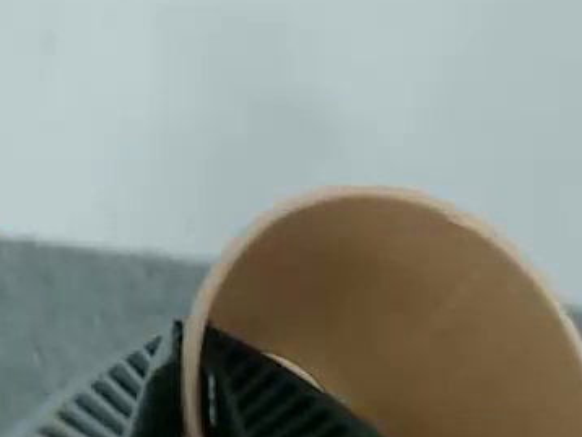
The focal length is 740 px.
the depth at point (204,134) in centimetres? about 46.1 cm
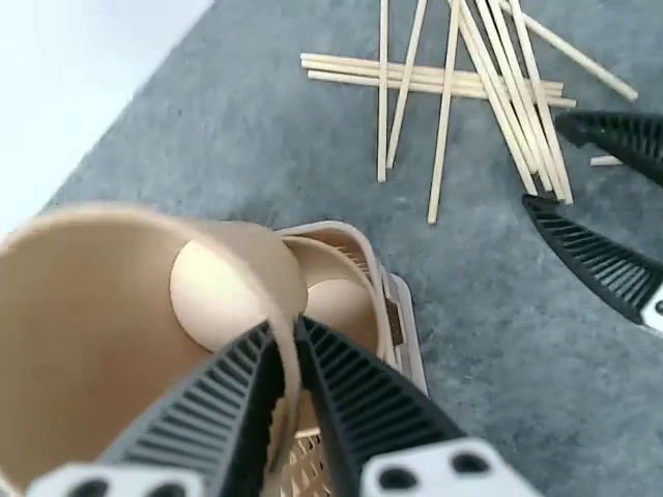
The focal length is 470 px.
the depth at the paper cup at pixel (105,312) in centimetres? about 15.9 cm
